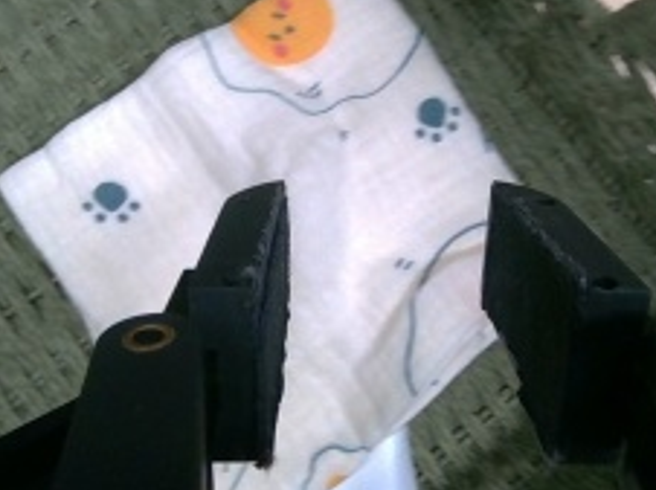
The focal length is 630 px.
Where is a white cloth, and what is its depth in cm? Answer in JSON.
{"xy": [306, 100], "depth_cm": 21.7}
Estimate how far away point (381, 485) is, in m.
0.214
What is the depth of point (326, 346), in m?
0.207
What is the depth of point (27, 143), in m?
0.228
